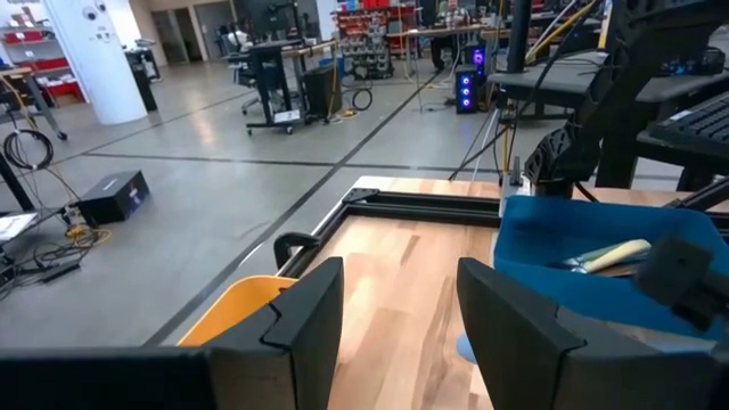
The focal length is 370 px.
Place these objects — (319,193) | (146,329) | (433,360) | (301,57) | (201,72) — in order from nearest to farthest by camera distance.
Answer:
(433,360) → (146,329) → (319,193) → (301,57) → (201,72)

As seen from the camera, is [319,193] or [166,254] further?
[319,193]

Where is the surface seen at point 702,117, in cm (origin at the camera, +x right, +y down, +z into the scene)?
(64.4, -17.4, 70.3)

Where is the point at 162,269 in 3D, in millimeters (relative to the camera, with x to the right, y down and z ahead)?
(-1202, 357, 2145)

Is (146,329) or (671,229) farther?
(146,329)

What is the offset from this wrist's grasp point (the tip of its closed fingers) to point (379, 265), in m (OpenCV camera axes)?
(0.009, 0.070, 0.465)

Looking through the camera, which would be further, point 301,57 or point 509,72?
point 301,57

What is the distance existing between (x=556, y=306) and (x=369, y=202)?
0.671 meters

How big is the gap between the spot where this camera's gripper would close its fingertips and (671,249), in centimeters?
33.5

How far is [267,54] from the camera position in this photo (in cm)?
391.8

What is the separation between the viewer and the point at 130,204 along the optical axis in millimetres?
2838

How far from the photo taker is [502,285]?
8.4 centimetres

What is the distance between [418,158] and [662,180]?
1677 millimetres

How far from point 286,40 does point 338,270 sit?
4.422m

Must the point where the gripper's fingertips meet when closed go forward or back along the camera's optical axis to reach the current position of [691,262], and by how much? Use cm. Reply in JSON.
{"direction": "forward", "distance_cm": 20.3}

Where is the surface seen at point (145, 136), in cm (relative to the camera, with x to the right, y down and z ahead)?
(-285.4, -92.6, 469.5)

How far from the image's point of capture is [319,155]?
3.469m

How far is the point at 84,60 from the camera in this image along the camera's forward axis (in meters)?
4.676

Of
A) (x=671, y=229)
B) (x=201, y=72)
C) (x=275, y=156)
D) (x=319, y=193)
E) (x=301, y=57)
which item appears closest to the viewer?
(x=671, y=229)

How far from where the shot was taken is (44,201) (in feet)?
10.031

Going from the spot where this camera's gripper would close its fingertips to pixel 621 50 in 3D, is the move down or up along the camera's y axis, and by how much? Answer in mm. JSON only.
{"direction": "up", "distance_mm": 177}

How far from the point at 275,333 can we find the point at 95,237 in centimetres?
314.2

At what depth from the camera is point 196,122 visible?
16.633 ft

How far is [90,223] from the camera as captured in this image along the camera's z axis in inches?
107.63

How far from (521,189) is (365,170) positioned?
8.000 ft

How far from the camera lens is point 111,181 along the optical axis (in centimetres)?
292.8

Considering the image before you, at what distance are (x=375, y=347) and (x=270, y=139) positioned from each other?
3.899 meters
